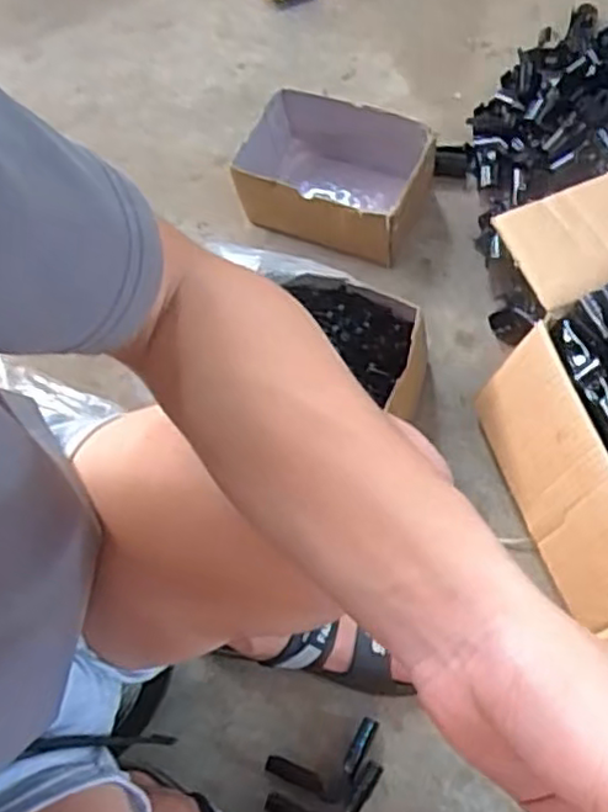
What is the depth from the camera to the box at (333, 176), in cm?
92.3
